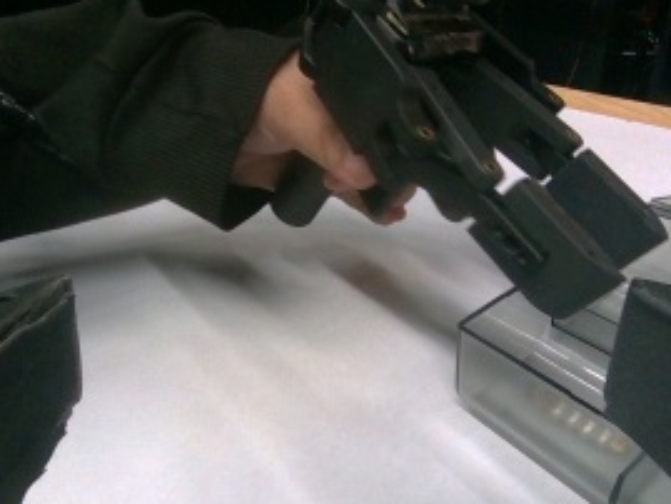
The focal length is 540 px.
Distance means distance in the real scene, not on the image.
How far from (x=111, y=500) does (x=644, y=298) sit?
187mm

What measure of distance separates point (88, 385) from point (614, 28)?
1.57 metres

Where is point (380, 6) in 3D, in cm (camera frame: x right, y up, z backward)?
(1.4, 8.1, -18.2)

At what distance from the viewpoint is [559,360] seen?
234mm

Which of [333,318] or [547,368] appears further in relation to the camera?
[333,318]

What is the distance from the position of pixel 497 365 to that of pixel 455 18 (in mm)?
126

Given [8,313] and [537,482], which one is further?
[537,482]

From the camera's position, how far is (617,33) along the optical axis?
1441 millimetres

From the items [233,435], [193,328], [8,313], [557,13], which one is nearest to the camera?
[8,313]

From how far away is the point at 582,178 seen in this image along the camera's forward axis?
0.20 m

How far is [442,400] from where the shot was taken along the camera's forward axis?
0.729 ft

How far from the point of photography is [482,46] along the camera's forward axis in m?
0.21

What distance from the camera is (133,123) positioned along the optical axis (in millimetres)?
245

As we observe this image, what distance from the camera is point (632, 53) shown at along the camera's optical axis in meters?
1.47

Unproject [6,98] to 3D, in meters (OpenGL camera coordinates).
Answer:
(-0.152, 0.071, -0.237)

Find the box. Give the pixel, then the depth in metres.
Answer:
(530, 380), 0.174 metres

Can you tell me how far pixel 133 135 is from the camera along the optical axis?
0.804 ft
